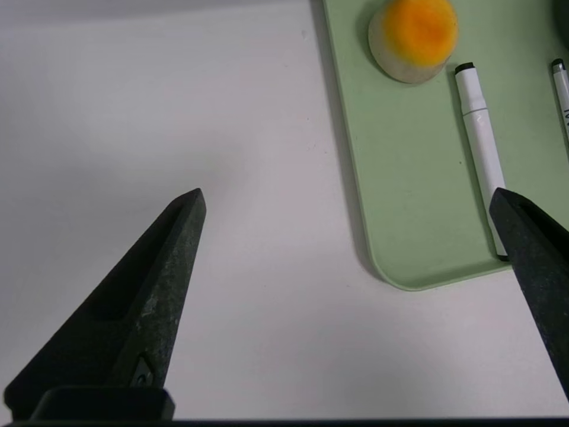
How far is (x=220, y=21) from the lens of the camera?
27.3 centimetres

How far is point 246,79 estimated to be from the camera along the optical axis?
0.899ft

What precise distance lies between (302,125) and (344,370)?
0.597ft

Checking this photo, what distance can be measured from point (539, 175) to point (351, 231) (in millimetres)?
164

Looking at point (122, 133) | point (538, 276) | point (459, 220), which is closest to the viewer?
point (538, 276)

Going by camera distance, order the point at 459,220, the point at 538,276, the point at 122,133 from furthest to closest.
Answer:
the point at 459,220
the point at 122,133
the point at 538,276

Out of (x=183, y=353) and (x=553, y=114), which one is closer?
(x=183, y=353)

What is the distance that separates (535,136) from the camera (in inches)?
11.56

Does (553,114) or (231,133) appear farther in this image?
(553,114)

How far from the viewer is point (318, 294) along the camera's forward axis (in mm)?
278

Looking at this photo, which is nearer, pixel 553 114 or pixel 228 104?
pixel 228 104

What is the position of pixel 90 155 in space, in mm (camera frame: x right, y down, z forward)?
(-128, -39, 264)

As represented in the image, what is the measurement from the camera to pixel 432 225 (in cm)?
28.5

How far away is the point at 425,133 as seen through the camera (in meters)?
0.285

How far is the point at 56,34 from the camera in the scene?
263mm

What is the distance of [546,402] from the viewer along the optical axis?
0.295 m

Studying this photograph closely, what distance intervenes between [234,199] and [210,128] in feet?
0.170

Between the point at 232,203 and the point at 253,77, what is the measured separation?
0.300 ft

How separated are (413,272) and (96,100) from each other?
0.834ft

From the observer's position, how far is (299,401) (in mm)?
276

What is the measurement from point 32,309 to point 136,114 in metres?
0.144

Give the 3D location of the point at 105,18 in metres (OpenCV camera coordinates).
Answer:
(-0.121, -0.132, 0.266)

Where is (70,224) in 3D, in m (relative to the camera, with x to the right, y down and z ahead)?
(-0.141, 0.007, 0.262)
